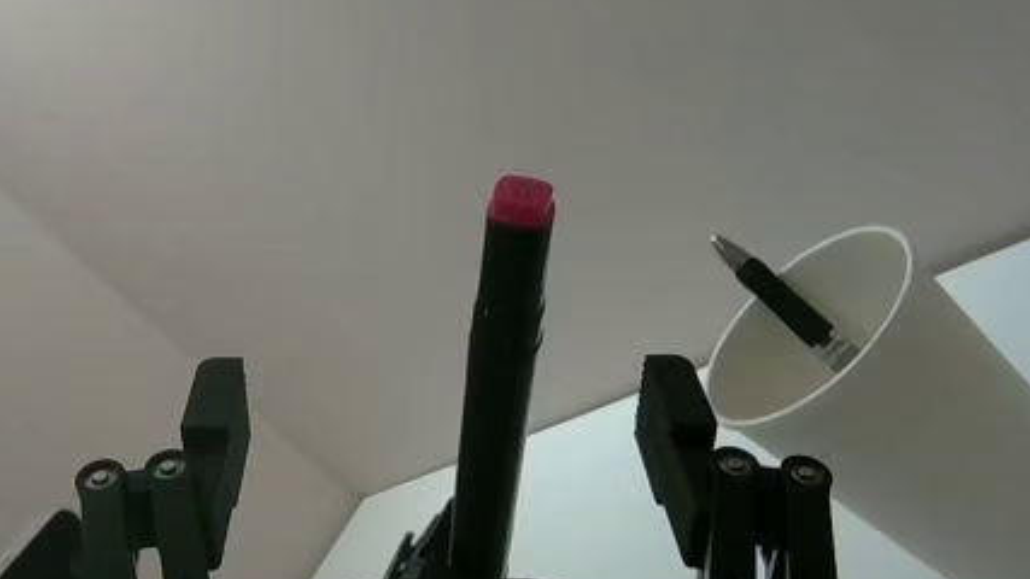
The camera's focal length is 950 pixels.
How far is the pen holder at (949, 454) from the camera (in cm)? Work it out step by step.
Real span ≈ 6.8 cm
Edge pixels: (847, 503), (1008, 361)
Apparent span = √((1008 - 847)² + (503 - 361)²) = 215 px
Depth = focal length × real span / apparent span = 950 × 6.8 / 215 = 30.0 cm
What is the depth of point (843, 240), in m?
0.342
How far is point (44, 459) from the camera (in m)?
0.937
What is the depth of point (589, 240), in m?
0.613
